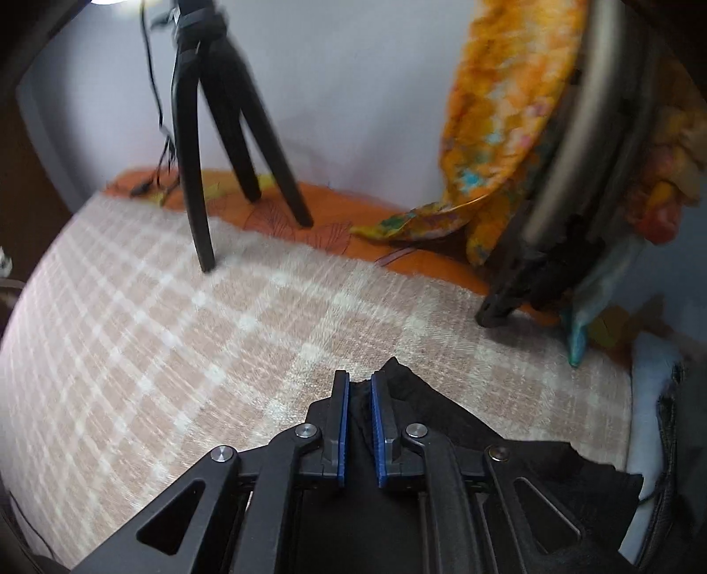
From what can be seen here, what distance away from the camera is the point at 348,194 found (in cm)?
22.2

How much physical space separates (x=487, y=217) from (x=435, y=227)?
0.04 m

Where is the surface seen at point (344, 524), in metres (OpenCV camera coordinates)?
(-0.003, 0.083, 0.076)

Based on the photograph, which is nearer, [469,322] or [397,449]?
[397,449]

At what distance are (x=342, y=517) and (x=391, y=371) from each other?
81 mm

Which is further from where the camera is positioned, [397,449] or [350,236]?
[350,236]

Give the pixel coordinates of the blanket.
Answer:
(176, 331)

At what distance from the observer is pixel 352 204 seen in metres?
0.22

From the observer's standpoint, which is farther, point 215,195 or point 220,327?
point 215,195

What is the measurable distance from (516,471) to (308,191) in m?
0.24

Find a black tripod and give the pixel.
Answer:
(231, 136)

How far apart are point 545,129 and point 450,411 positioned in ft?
0.46

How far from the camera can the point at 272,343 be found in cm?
15.6

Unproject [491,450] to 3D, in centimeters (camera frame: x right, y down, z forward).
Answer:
(4.3, 4.5, 6.7)

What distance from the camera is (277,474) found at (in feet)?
0.20

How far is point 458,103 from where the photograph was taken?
10.6 centimetres

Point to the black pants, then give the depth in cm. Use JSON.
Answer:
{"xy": [441, 420], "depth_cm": 11.9}

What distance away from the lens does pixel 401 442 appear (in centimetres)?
7.7

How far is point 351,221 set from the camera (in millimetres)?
209

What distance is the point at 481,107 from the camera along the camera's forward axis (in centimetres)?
9.8
